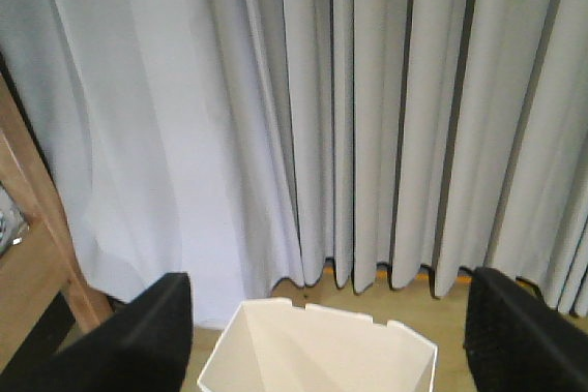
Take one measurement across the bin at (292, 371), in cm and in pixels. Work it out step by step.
True size ≈ 33.0 cm
Edge pixels: (202, 371), (434, 371)
Size in the image = 434 - 202 = 232 px
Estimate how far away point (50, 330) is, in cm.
128.7
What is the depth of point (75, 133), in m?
1.085
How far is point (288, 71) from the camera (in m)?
1.031
